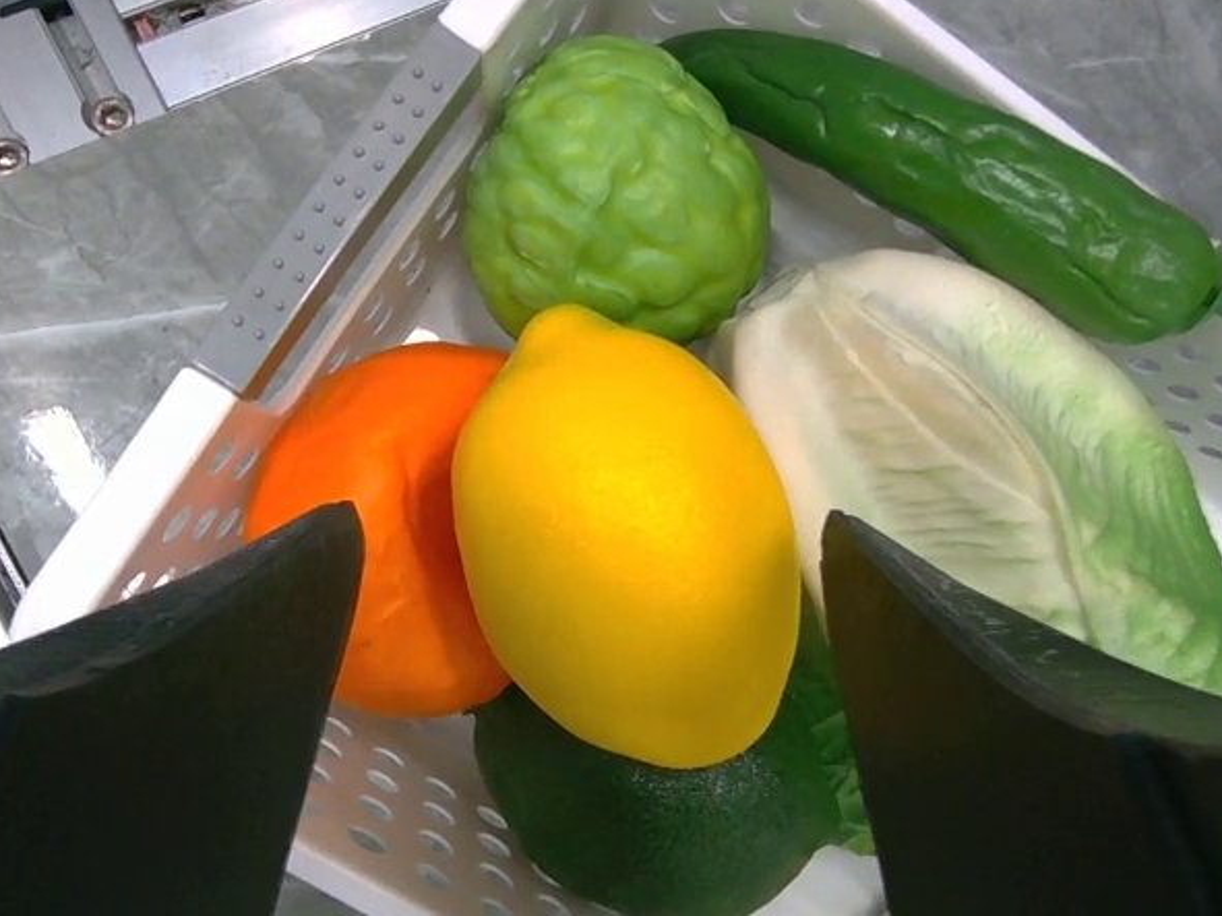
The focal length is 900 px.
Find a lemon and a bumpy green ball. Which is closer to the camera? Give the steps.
Lemon: at (619, 501), depth: about 14.7 cm
Bumpy green ball: at (619, 191), depth: about 18.2 cm
Comparison: 14.7 < 18.2
Closer to the camera: lemon
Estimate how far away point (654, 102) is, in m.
0.185
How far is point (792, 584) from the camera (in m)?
0.164
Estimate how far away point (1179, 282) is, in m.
0.180
